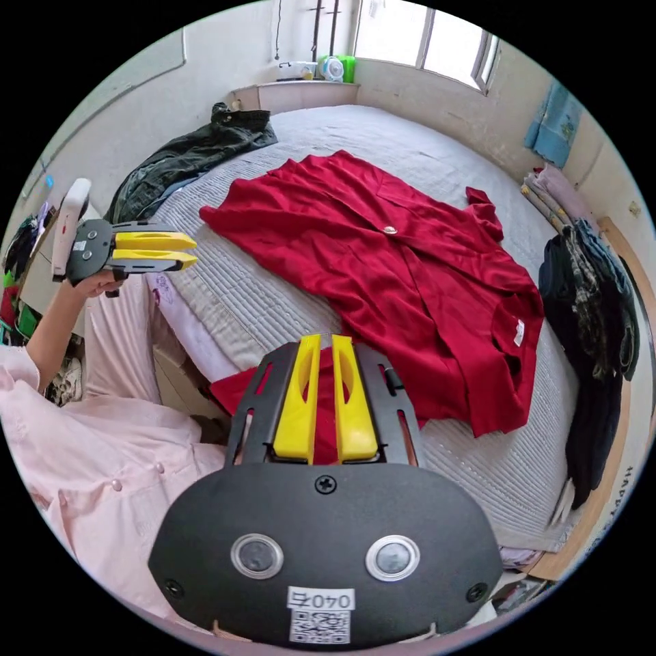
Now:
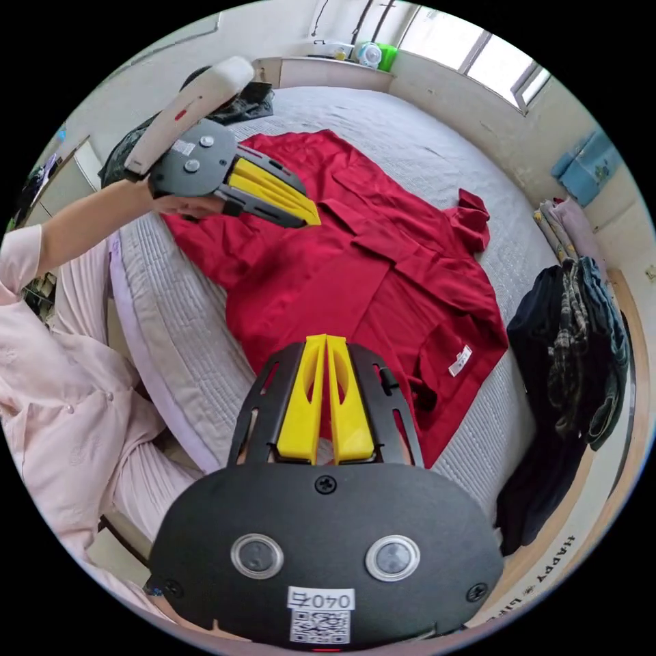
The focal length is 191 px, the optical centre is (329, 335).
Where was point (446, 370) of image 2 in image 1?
[513, 342]
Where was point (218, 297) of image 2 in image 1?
[324, 316]
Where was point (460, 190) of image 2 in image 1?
[467, 188]
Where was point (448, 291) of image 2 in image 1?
[499, 278]
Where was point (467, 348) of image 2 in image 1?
[520, 321]
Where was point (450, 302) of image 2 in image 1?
[501, 287]
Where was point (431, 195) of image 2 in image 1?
[447, 198]
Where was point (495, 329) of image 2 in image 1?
[536, 300]
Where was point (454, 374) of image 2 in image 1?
[519, 344]
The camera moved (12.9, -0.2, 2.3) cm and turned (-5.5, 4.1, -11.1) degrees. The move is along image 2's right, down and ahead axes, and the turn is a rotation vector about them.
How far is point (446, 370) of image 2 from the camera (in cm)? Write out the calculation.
Same point in image 1: (513, 342)
Lens distortion: too large to triangulate
Estimated depth ≈ 24.7 cm
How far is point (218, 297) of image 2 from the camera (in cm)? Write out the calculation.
Same point in image 1: (324, 316)
Lens distortion: too large to triangulate
Estimated depth ≈ 22.4 cm
